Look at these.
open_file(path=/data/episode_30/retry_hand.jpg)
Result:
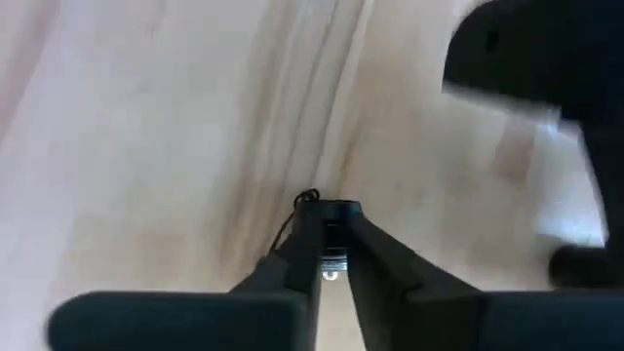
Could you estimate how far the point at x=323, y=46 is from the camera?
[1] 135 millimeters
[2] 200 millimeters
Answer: [1] 135 millimeters
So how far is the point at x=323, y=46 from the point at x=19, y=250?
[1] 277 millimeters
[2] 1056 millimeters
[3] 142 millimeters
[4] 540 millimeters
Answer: [3] 142 millimeters
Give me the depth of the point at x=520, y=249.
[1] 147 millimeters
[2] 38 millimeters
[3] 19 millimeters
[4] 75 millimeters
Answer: [1] 147 millimeters
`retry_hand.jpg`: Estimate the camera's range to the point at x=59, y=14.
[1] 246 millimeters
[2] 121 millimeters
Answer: [2] 121 millimeters
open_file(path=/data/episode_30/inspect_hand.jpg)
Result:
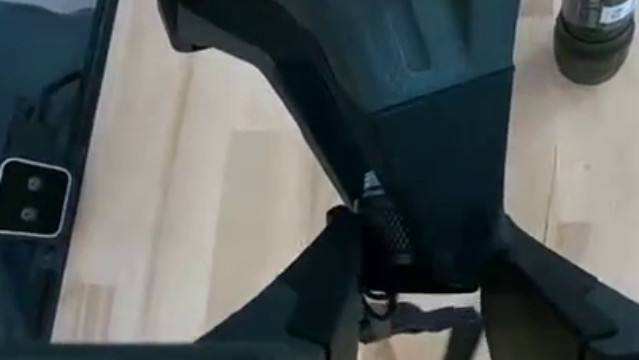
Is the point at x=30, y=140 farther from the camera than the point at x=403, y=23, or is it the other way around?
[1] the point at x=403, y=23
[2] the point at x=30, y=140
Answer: [2] the point at x=30, y=140
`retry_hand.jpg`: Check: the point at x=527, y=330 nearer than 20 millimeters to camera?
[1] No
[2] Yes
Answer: [1] No
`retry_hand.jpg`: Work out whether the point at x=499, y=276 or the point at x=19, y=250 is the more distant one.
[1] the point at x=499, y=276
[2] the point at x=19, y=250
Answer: [1] the point at x=499, y=276
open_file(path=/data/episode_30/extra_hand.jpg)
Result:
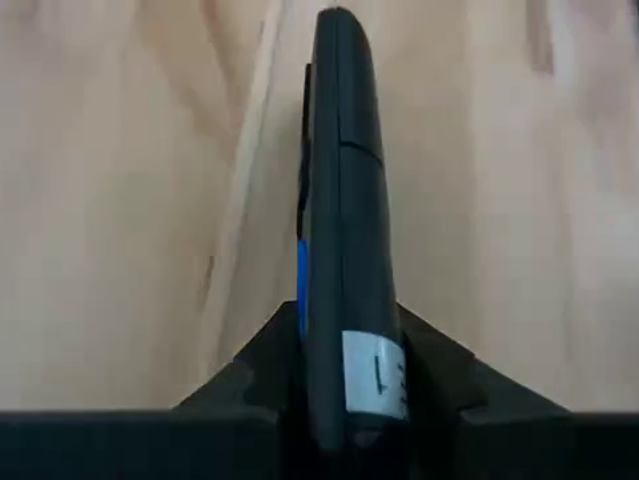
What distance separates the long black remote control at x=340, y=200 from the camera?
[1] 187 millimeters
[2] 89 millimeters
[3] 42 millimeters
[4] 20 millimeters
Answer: [2] 89 millimeters
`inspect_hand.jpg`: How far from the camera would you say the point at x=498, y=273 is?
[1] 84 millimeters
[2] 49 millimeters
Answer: [1] 84 millimeters
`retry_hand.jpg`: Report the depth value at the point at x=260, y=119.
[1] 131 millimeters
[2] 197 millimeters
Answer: [1] 131 millimeters
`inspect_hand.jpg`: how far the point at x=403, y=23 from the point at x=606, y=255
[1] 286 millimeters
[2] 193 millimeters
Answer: [2] 193 millimeters
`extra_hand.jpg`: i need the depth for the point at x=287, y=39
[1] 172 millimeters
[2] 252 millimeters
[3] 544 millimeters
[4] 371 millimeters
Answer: [1] 172 millimeters
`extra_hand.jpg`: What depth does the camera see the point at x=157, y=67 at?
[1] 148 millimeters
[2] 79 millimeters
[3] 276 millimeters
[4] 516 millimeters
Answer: [1] 148 millimeters
